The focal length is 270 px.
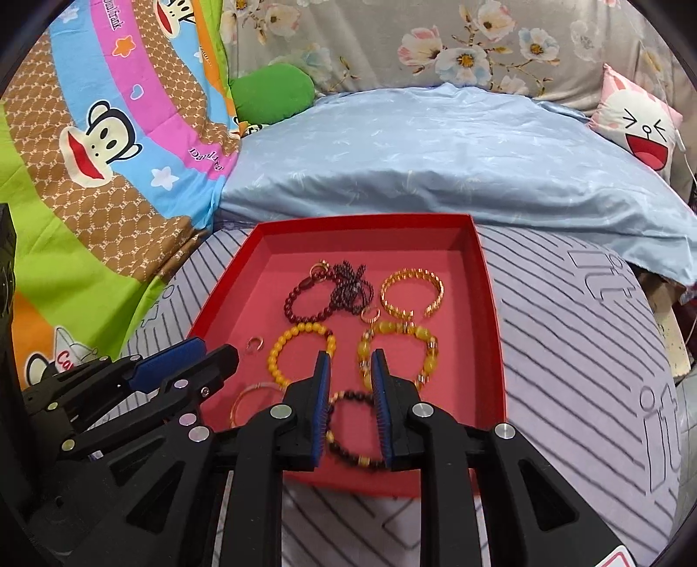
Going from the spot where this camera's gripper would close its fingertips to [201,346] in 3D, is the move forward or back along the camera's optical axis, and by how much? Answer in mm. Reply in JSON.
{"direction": "forward", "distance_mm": 19}

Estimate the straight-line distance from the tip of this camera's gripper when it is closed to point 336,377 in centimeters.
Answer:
8.6

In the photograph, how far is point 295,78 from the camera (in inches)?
31.62

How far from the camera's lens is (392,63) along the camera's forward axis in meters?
0.757

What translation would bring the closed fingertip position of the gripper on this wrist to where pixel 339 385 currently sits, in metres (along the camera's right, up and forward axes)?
(-0.010, -0.035, 0.074)

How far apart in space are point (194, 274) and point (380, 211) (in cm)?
30.0

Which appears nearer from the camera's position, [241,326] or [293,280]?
[241,326]

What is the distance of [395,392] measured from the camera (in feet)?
0.297

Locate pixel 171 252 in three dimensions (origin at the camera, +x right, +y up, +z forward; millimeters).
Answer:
(-304, 70, 384)

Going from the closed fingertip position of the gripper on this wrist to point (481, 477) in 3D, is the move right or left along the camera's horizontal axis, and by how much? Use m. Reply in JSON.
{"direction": "right", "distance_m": 0.038}

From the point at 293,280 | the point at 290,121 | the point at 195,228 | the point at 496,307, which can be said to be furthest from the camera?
the point at 290,121

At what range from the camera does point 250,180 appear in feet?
1.455

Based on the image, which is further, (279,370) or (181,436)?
(279,370)

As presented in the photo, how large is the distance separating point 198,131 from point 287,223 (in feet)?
1.635

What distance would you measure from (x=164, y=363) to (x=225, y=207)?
42.5cm

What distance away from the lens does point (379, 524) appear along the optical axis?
0.127m

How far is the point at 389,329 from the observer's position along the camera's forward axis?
224 millimetres

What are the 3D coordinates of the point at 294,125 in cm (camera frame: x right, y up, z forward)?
(-17.1, 51.5, 70.3)

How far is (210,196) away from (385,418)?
50.9 centimetres

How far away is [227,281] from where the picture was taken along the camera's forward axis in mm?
253

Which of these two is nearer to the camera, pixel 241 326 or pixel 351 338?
pixel 351 338

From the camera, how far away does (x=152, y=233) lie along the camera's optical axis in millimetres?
382

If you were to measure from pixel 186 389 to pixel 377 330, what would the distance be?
0.163 meters

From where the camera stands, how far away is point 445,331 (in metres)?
0.216

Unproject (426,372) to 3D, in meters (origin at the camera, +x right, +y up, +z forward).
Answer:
(0.057, -0.059, 0.191)

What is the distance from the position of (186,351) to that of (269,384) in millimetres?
91

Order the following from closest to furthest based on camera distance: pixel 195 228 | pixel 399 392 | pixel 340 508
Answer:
1. pixel 399 392
2. pixel 340 508
3. pixel 195 228
